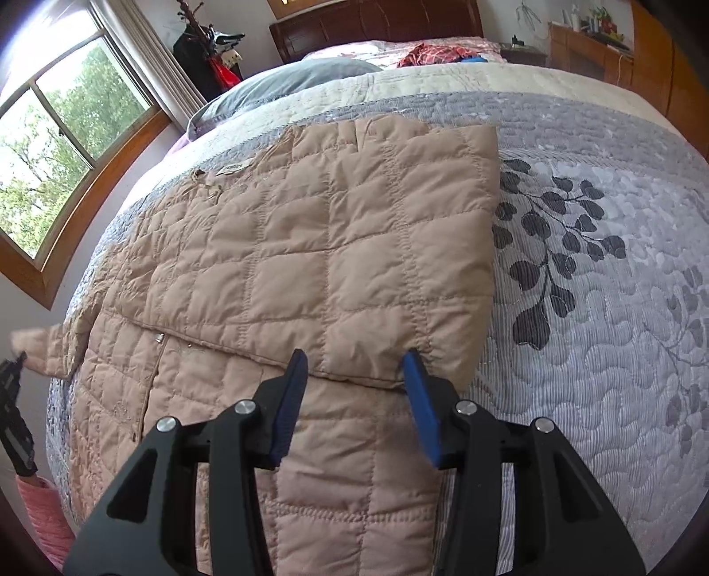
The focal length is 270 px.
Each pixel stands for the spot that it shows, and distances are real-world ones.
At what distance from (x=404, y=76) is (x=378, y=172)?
322mm

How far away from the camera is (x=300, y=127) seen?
27.1 cm

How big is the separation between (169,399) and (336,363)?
0.515 feet

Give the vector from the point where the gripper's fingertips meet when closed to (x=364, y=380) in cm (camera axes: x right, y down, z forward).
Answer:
(0.3, 0.7, 0.0)

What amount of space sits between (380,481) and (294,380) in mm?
71

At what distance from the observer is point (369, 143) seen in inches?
8.49

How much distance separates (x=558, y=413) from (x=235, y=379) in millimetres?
197

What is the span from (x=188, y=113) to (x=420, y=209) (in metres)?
2.015

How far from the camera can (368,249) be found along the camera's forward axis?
15.5 centimetres

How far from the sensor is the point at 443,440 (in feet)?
0.222

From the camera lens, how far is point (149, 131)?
3.811ft

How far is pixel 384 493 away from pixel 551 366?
0.111 m

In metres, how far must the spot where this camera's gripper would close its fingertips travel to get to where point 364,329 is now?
0.019

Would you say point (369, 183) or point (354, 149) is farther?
point (354, 149)

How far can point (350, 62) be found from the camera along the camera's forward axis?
0.625 meters

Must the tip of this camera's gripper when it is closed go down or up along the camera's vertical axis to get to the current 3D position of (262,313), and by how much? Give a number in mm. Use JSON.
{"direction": "up", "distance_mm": 23}

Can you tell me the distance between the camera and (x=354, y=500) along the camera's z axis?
109 millimetres

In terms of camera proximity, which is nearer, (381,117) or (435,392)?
(435,392)

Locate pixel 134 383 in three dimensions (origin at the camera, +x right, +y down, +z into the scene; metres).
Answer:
(-0.222, 0.091, 0.194)

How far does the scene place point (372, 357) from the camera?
0.127 metres

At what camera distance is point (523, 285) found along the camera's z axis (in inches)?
5.63

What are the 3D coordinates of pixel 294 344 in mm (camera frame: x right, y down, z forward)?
(-34, 29, 147)

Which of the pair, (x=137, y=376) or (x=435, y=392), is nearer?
(x=435, y=392)

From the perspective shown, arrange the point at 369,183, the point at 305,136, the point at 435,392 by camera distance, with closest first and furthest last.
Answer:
the point at 435,392, the point at 369,183, the point at 305,136

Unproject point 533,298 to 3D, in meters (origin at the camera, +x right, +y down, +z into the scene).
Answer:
(0.105, 0.004, 0.138)

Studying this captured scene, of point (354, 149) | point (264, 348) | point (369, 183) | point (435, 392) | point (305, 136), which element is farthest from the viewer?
point (305, 136)

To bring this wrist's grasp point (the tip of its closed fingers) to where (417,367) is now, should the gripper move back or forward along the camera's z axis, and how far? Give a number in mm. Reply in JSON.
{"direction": "back", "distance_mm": 24}
